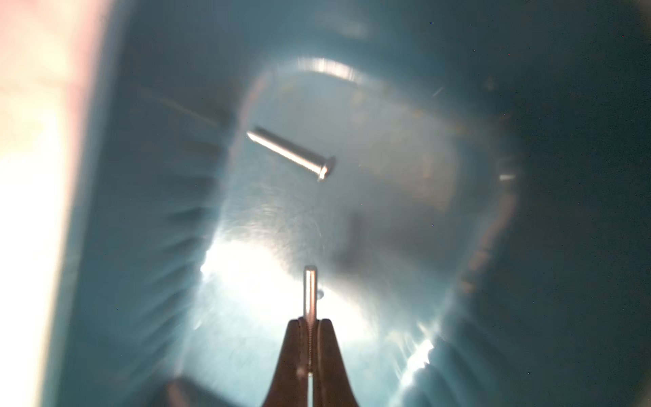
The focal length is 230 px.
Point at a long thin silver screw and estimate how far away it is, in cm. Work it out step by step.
Pixel: (303, 157)
Edges: (249, 137), (331, 171)
Size in the image = √((331 − 249)² + (171 − 137)²) = 89 px
Actual size ≈ 4.6 cm
Distance = focal length × actual size / size in the image = 230 × 4.6 / 89 = 11.9 cm
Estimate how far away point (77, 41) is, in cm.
12.1
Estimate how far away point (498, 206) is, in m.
0.115
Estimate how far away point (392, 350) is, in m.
0.135
